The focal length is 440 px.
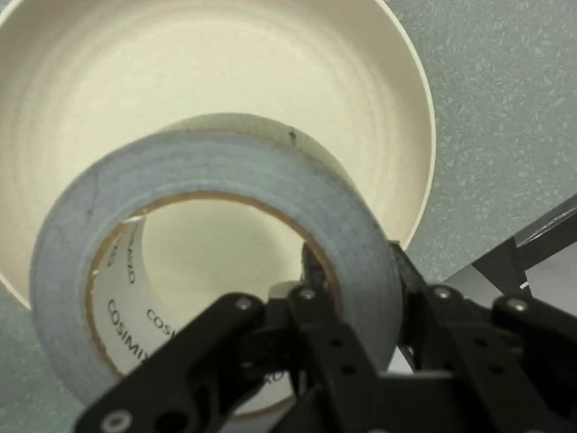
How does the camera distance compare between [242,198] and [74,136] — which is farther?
[74,136]

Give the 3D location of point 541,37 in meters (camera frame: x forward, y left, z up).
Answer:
(0.276, -0.153, 0.108)

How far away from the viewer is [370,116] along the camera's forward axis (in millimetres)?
258

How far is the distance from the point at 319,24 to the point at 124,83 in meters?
0.106

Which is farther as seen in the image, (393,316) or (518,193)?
(518,193)

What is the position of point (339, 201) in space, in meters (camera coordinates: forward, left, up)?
(0.130, -0.015, 0.004)

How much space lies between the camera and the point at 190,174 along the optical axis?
12.3 centimetres

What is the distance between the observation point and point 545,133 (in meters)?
0.307

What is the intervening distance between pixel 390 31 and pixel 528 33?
4.42 inches

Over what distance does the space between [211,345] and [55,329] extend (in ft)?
0.214

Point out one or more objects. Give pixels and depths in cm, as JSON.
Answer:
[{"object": "tape", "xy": [217, 161], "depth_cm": 12.3}]

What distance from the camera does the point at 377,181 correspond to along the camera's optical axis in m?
0.276

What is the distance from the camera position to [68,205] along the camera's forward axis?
0.411 feet

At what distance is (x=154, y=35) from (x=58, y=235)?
0.135 metres

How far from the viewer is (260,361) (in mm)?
119

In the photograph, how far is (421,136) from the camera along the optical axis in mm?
247

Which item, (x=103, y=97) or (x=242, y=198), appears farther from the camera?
(x=103, y=97)

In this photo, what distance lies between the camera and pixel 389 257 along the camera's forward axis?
13.7 cm
